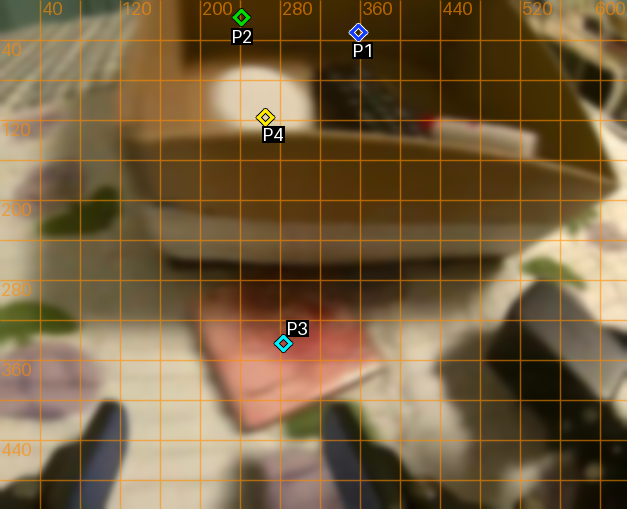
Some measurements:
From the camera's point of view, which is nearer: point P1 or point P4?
point P4

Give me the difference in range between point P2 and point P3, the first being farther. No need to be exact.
approximately 8 centimeters

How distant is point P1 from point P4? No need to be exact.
approximately 21 centimeters

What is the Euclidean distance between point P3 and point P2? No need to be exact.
approximately 22 centimeters

